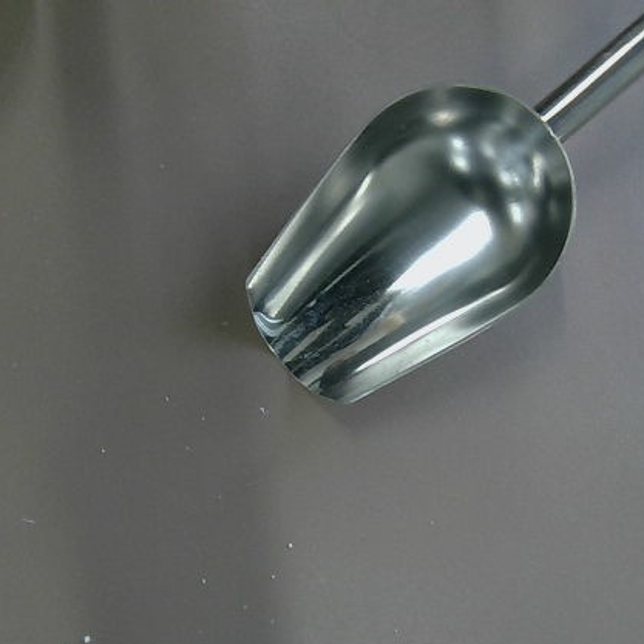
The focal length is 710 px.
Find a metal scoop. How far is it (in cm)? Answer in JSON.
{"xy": [433, 227], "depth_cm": 30.0}
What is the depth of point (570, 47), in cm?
32.6
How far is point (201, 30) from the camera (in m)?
0.33
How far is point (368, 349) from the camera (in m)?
0.31
